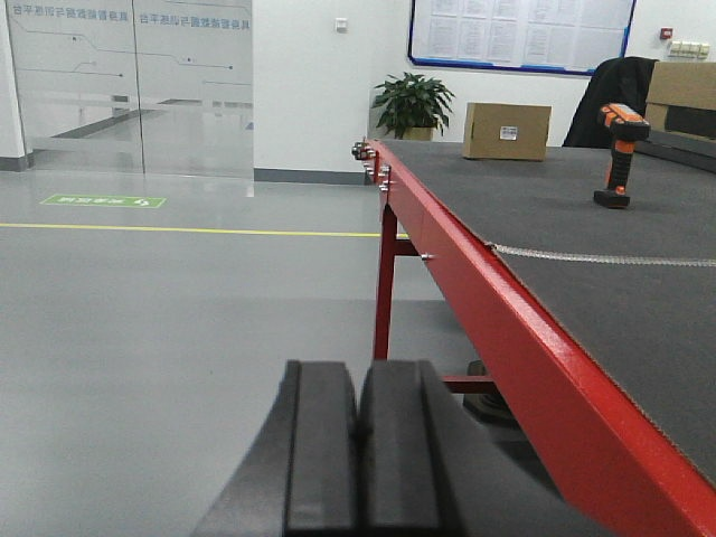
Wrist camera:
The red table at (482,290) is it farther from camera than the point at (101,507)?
No
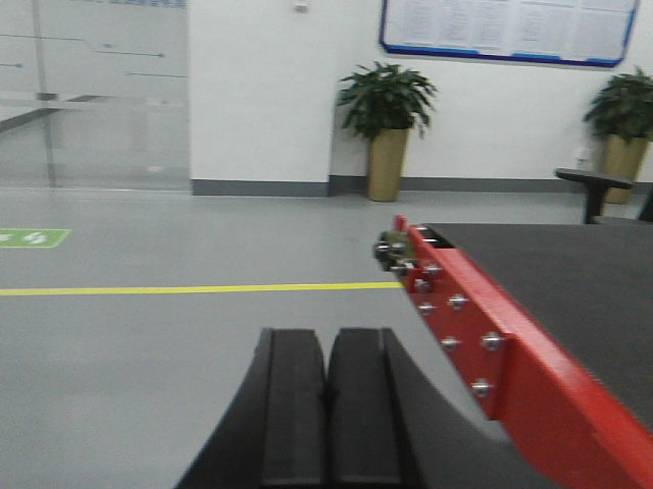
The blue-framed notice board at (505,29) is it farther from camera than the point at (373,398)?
Yes
